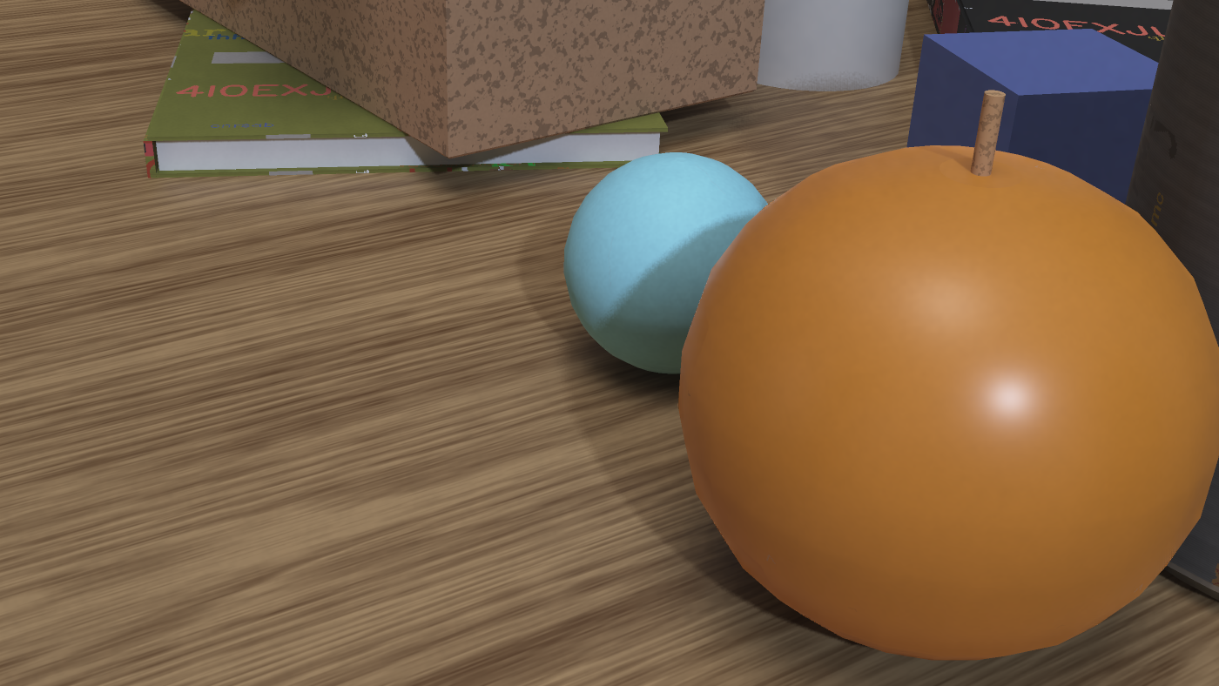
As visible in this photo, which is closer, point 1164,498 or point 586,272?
point 1164,498

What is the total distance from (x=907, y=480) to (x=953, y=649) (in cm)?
2.8

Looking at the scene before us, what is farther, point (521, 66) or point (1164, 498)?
point (521, 66)

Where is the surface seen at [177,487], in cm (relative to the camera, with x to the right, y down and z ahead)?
(-6.8, 2.3, 21.7)

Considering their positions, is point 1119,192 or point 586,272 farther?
point 1119,192

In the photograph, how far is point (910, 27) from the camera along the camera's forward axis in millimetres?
470

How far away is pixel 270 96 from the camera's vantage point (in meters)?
0.351

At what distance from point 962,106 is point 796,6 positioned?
112mm

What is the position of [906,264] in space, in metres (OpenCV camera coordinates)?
(0.034, -0.009, 0.158)

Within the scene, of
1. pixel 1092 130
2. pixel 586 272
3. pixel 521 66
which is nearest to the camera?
pixel 586 272

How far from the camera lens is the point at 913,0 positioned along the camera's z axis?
50.2cm

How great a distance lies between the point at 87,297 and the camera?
0.272 metres

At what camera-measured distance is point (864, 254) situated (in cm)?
16.1

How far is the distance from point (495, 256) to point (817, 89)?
0.488 ft

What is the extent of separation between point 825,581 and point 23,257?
0.196 meters

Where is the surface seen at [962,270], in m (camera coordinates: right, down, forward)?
(0.040, -0.008, 0.157)

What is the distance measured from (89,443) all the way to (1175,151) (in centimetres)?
17.3

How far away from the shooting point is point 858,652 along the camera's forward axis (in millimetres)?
189

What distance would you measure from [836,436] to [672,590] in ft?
0.171

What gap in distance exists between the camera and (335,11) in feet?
1.121

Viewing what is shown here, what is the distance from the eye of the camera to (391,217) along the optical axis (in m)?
0.312

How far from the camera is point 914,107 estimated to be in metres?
0.315

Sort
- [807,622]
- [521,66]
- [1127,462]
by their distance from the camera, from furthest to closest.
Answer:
[521,66] → [807,622] → [1127,462]
